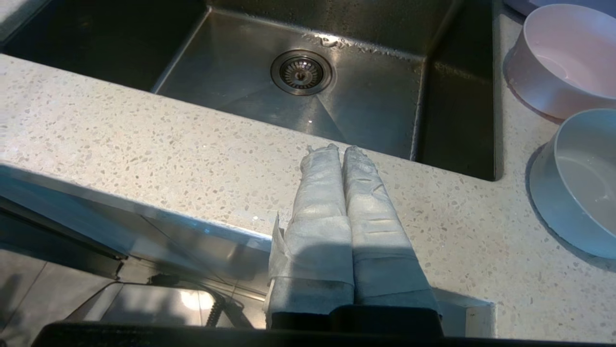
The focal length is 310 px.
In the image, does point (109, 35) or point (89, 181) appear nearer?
point (89, 181)

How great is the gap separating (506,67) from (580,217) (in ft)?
0.59

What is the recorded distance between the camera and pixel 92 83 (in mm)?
284

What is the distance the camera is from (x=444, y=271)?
0.728 feet

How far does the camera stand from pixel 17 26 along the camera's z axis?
0.33 meters

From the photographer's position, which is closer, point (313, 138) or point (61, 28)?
point (313, 138)

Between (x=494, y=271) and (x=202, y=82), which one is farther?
(x=202, y=82)

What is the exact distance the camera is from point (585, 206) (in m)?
0.25

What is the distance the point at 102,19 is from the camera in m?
0.43

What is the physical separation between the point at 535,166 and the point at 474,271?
102mm

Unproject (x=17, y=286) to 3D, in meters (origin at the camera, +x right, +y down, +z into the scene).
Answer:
(-0.902, 0.350, 0.954)

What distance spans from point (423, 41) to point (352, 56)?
14.0 cm

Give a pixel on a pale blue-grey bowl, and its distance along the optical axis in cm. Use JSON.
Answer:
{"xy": [577, 181], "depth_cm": 26.3}

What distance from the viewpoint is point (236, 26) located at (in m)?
0.65

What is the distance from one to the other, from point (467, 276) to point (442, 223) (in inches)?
1.59

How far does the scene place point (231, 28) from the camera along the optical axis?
0.65 metres

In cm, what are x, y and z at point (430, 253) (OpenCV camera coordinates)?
(9.0, 5.8, 22.7)

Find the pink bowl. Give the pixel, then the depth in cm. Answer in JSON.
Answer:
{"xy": [563, 58], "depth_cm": 32.6}

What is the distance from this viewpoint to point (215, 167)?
0.821 ft
